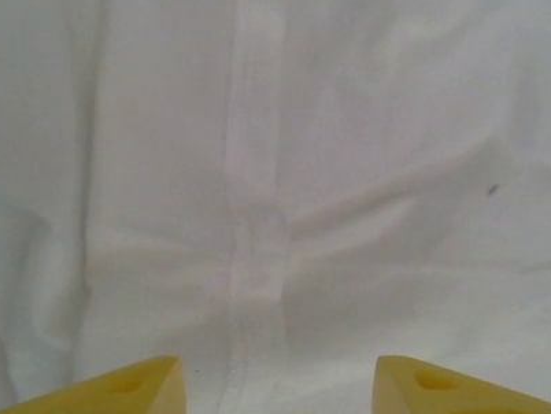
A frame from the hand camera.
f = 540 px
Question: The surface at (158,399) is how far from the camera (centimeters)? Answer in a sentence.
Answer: I'd say 7.8 cm.

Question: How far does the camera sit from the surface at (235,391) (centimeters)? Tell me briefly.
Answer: Roughly 20.9 cm.

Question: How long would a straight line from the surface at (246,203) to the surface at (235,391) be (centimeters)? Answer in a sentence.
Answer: The distance is about 7.2 cm.

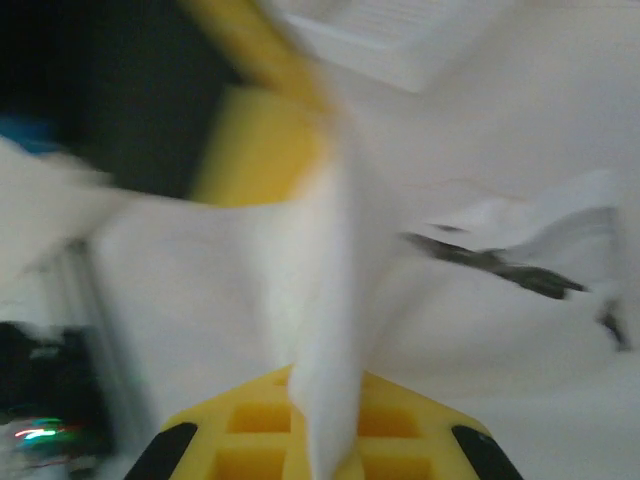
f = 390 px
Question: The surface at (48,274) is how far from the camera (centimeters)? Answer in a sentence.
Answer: I'd say 64.9 cm.

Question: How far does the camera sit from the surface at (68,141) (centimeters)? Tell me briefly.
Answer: Roughly 10.1 cm.

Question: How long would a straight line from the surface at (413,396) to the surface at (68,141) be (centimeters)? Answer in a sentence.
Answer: The distance is about 10.3 cm.

